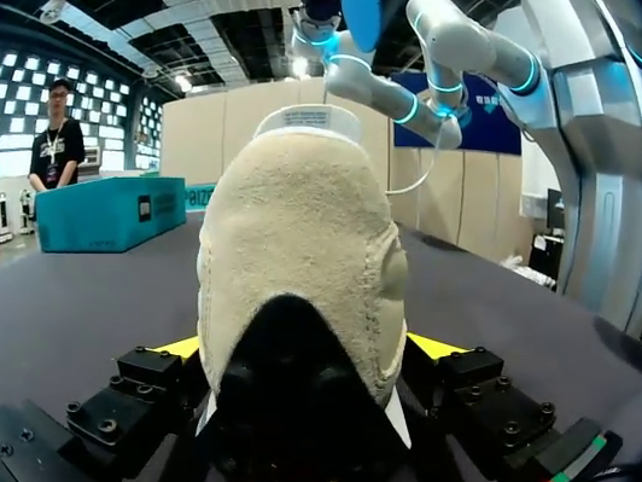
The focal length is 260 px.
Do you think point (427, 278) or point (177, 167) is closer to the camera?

Pretty sure it's point (427, 278).

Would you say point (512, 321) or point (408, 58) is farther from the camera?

Point (408, 58) is farther.

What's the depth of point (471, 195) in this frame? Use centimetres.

Point (471, 195) sits about 219 centimetres away.

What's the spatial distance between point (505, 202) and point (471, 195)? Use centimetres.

They're about 46 centimetres apart.

